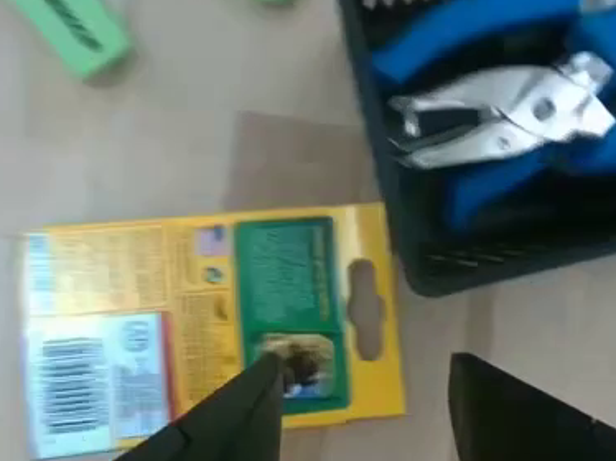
Quick one: is the yellow-orange printed box at 206,331 leftward of the tool tip? True or false? -> true
How far is the yellow-orange printed box at 206,331 from where the picture was taken? -> Close to 17.6 centimeters.
